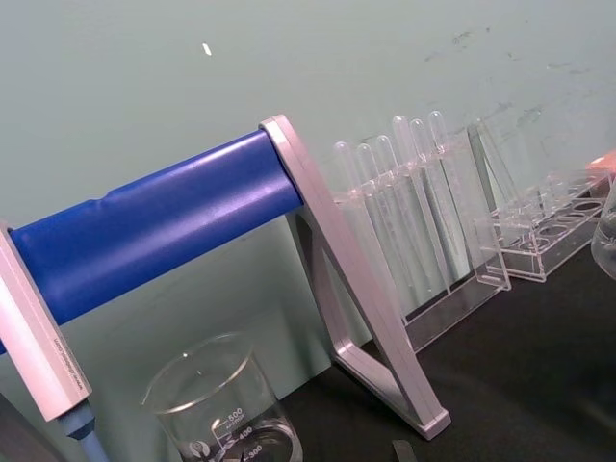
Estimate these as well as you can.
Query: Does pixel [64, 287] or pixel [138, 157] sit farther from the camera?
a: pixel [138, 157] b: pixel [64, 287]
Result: a
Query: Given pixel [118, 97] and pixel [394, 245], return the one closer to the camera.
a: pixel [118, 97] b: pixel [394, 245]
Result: a
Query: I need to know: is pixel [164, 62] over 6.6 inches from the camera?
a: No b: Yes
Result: b
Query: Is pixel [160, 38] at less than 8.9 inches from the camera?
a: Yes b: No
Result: b
